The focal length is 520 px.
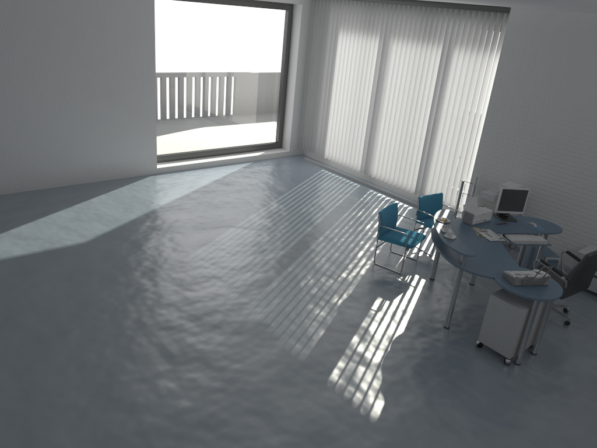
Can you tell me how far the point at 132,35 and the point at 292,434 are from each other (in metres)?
6.59

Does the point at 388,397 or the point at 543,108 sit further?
the point at 543,108

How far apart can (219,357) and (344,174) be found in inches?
235

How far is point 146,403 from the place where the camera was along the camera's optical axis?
13.3 feet

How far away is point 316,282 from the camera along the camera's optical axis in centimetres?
609

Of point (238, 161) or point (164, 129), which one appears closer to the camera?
point (164, 129)

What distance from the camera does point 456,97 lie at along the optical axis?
312 inches

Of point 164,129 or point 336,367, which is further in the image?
point 164,129

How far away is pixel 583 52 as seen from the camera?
639 centimetres

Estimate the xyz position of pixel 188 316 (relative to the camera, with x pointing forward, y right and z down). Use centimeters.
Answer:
(520, -111, 93)

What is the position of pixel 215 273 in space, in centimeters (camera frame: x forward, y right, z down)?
(604, -97, 58)

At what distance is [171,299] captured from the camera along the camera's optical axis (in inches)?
215

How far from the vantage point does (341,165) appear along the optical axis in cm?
1032

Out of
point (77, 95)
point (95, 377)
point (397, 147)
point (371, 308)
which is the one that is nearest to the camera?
point (95, 377)

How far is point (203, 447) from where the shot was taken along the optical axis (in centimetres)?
372

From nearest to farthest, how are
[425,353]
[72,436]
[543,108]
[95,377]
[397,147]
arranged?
1. [72,436]
2. [95,377]
3. [425,353]
4. [543,108]
5. [397,147]

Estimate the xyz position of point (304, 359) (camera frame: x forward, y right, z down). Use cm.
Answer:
(475, 6, 124)

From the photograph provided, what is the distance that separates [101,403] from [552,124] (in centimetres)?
627

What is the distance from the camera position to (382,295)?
5.94m

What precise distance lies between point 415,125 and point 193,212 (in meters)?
3.94

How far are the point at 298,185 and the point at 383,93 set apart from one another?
86.9 inches

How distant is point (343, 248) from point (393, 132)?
298 cm

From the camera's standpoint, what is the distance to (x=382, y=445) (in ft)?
12.7
